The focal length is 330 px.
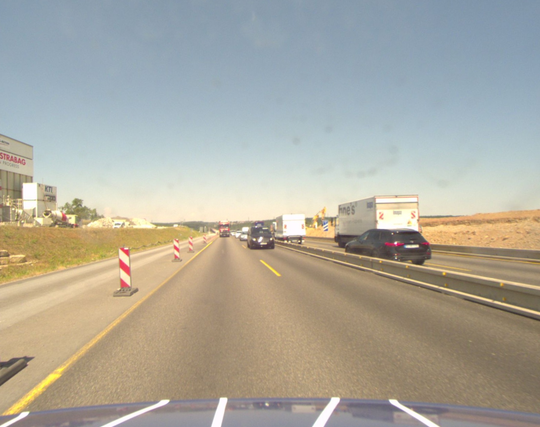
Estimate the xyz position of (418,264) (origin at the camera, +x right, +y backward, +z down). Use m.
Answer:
(4.66, -11.41, 1.68)

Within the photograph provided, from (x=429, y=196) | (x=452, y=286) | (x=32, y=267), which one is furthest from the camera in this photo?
(x=429, y=196)

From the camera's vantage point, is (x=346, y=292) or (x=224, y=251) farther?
(x=224, y=251)

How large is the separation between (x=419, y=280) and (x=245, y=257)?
1200 centimetres

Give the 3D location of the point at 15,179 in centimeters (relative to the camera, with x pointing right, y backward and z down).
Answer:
(-4343, -5100, -587)

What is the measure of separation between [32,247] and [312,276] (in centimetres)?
1791

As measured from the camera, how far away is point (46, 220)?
47545mm

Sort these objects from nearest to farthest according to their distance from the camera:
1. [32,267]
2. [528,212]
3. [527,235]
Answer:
1. [32,267]
2. [527,235]
3. [528,212]

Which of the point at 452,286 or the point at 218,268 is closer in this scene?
the point at 452,286

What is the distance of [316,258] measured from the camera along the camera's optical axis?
58.5 ft

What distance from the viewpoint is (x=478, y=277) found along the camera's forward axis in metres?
11.2

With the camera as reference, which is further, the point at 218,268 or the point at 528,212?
the point at 528,212

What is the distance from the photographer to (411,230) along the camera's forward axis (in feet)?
64.0

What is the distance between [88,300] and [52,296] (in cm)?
142

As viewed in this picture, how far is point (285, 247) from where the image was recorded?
26647 mm

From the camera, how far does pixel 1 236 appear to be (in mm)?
17551

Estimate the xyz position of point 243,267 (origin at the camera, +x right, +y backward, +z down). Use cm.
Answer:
(-126, -1431, 239)

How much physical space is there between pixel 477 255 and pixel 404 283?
1000 centimetres

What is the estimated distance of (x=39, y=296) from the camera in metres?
8.31

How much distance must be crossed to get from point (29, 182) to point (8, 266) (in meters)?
51.0

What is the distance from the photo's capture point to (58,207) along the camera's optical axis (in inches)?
2233

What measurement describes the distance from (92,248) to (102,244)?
12.1ft

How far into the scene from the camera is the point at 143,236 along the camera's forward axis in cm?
4672
